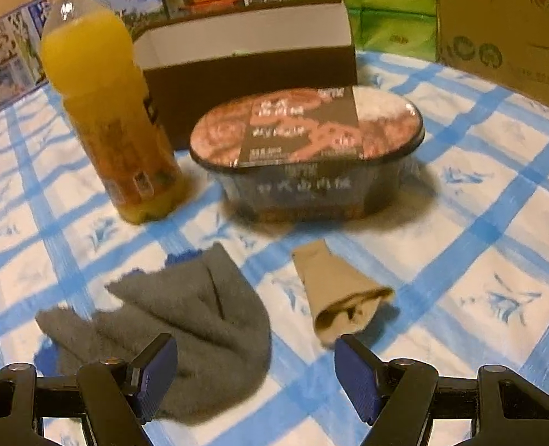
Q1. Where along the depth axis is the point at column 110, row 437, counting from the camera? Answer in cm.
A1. about 7 cm

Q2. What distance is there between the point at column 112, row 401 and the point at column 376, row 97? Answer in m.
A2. about 0.37 m

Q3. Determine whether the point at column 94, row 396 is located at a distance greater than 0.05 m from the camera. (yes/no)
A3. yes

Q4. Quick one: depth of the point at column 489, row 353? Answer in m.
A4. about 0.26 m

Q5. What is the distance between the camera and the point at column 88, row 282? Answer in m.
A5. about 0.38 m

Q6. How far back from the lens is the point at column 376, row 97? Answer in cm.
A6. about 38 cm

